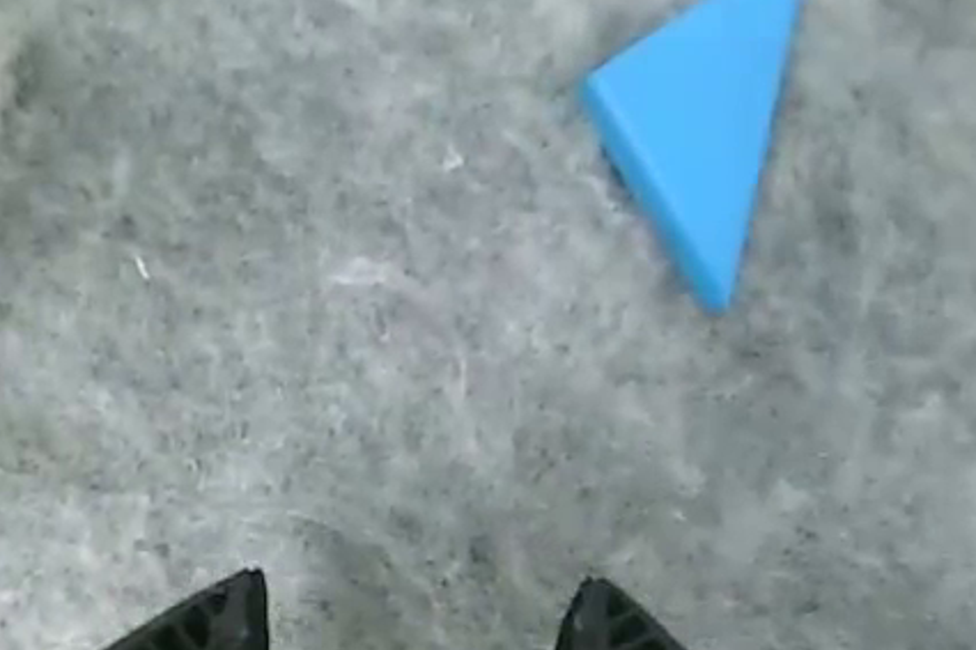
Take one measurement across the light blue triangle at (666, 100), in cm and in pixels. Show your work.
True span ≈ 2.4 cm
Edges: (583, 81), (771, 125)
Apparent span = √((771 - 583)² + (125 - 81)²) = 193 px
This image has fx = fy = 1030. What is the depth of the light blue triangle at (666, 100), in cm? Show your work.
Distance from the camera = focal length × true span / apparent span = 1030 × 2.4 / 193 = 12.8 cm
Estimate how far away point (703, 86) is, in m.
0.131
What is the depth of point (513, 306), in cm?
13.9
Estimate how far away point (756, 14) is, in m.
0.131
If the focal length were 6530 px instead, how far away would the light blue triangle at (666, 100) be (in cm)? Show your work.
Distance from the camera = focal length × true span / apparent span = 6530 × 2.4 / 193 = 81.2 cm
